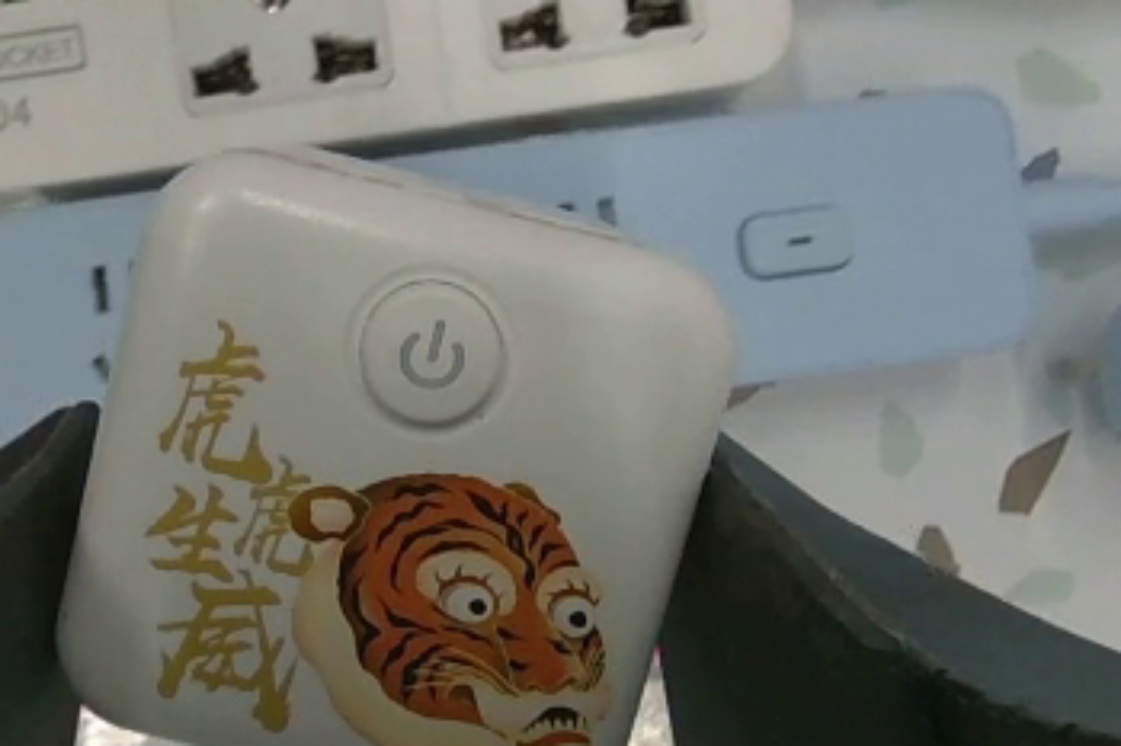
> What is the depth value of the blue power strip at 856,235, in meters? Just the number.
0.202
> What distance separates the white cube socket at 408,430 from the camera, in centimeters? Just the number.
11.4
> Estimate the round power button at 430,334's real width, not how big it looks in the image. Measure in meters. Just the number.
0.012
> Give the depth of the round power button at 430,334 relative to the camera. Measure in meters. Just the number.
0.112
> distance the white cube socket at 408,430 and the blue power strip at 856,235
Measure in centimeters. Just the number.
11.7
